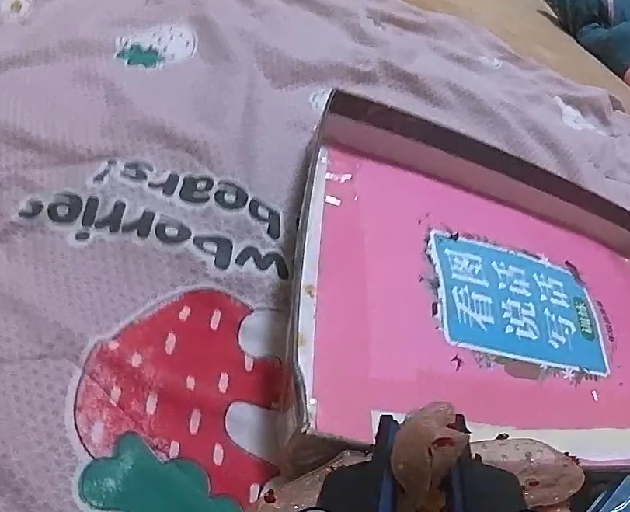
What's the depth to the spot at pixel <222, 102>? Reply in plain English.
Roughly 29 cm from the viewpoint.

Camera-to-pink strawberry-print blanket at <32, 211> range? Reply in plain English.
Maybe 20 cm.

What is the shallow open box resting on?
A strawberry-print blanket

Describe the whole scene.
A shallow open box with a pink inside and Chinese writing sits on a pale pink blanket printed with strawberries and words. At the bottom edge, a dark gripper is at a beige fabric item with reddish spots. Part of some dark teal fabric shows in the top right corner.

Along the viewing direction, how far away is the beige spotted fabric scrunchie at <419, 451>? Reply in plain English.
10 cm or so.

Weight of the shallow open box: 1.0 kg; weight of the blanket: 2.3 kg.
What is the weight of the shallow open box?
The shallow open box weighs 1.0 kg.

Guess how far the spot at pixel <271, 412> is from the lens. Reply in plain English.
I'd estimate 18 cm.

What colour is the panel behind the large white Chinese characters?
The panel is blue.

